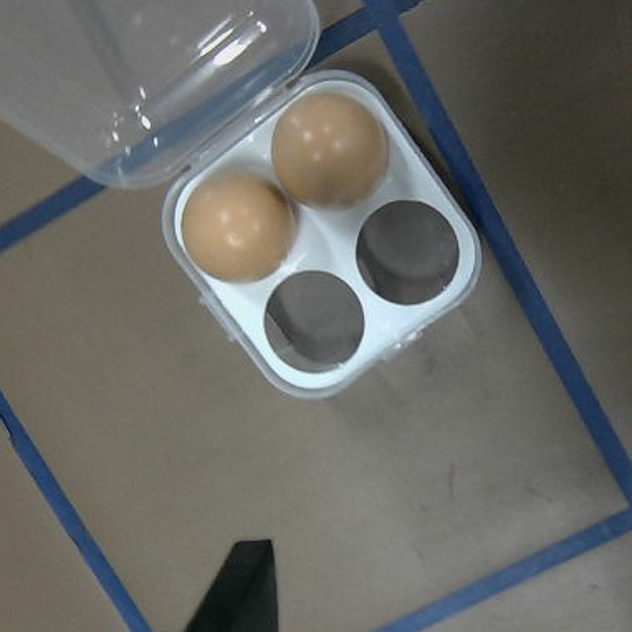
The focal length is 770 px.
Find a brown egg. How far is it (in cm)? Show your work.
Position in the image: (328, 146)
Edge pixels: (272, 149), (387, 149)
Apparent size = 387 - 272 = 115 px
Physical size ~ 4.1 cm
Depth = focal length * physical size / apparent size = 770 * 4.1 / 115 = 27.5 cm
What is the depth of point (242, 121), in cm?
32.0
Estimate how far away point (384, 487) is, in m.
0.345
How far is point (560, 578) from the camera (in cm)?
34.6
